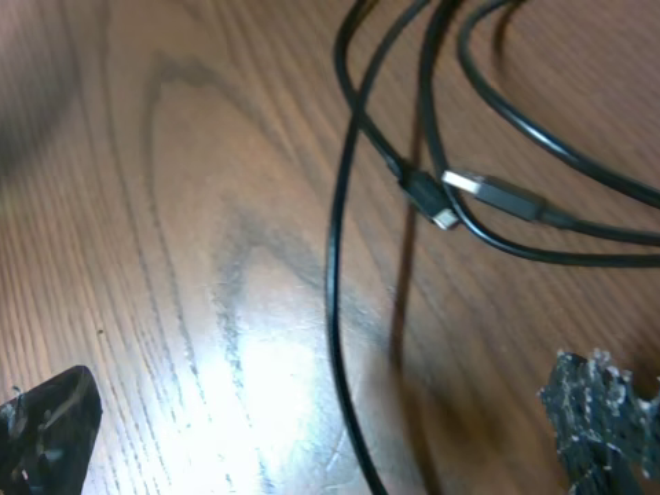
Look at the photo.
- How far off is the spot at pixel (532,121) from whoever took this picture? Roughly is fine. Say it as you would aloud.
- seventeen centimetres
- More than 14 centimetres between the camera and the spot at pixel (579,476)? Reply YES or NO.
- NO
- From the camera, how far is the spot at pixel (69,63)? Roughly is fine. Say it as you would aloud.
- twenty-six centimetres
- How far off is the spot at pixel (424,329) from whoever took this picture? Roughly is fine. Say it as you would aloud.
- seventeen centimetres
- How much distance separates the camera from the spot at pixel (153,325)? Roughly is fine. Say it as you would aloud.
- twenty centimetres
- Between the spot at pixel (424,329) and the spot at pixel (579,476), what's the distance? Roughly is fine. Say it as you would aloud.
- eight centimetres
